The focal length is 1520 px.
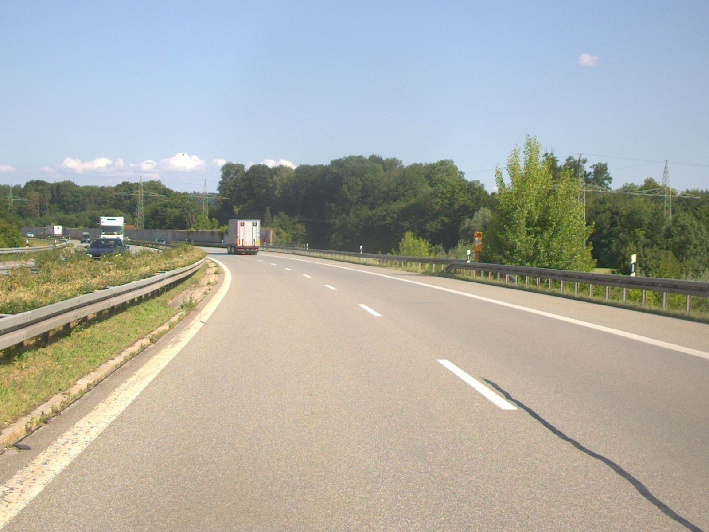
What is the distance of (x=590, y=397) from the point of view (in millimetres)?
15016

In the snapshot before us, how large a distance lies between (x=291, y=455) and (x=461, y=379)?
6.30 meters

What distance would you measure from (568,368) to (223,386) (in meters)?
4.59

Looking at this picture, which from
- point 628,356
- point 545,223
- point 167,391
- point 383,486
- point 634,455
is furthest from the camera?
point 545,223

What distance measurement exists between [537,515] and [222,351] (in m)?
12.7

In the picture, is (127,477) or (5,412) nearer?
(127,477)

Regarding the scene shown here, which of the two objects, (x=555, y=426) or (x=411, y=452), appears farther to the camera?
(x=555, y=426)

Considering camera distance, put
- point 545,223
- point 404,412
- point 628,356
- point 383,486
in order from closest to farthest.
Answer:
point 383,486, point 404,412, point 628,356, point 545,223

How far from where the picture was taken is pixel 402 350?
2117cm

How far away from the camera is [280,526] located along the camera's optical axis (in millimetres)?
8306

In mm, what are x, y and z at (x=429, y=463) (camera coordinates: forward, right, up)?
(10547, 518, -1360)

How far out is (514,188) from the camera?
68850 millimetres

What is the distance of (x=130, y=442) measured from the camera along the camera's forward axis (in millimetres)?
11594

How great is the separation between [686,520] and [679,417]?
4.90 meters

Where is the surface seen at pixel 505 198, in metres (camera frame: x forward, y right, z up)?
(69.77, 6.92, 3.08)

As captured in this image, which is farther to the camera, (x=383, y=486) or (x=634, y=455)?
(x=634, y=455)

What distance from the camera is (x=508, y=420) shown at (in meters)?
13.1

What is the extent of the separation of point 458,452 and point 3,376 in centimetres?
543

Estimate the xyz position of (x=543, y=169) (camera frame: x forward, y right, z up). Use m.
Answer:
(68.08, 8.45, 4.31)

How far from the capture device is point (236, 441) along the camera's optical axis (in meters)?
11.6

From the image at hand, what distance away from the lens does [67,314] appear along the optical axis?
17.9m

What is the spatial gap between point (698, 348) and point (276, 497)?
1378 centimetres

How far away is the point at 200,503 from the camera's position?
8.88m
